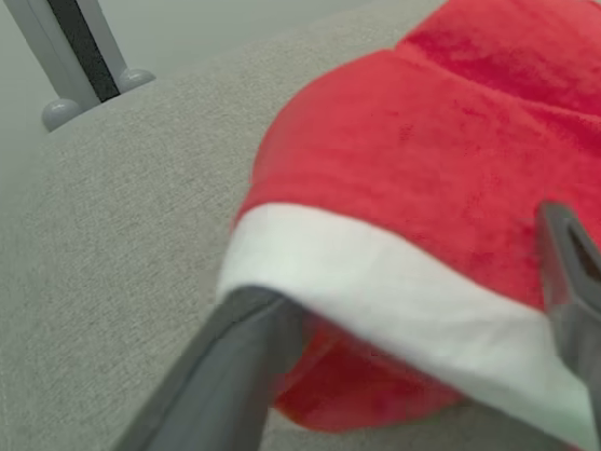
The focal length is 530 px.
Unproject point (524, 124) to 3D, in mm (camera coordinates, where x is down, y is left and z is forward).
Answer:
(-22, -48, 107)

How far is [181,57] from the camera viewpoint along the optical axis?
25.60 inches

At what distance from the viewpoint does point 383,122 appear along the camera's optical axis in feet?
0.34

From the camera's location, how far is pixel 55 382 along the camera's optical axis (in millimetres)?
226

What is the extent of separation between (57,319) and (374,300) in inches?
7.68

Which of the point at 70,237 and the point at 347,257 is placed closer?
the point at 347,257

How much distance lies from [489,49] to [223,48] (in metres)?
0.59

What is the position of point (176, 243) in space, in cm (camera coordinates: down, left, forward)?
(0.7, 5.1, 24.4)

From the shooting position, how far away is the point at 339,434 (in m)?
0.16

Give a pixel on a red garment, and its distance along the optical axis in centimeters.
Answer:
[591,127], 10.3 centimeters

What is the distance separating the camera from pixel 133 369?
0.686 feet

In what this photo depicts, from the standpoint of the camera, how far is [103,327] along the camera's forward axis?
22.9 cm

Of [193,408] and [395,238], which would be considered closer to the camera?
[193,408]

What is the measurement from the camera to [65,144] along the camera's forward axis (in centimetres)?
35.7

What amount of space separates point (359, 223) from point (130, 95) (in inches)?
12.69

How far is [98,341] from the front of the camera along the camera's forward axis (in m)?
0.23

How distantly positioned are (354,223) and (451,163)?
0.082 ft
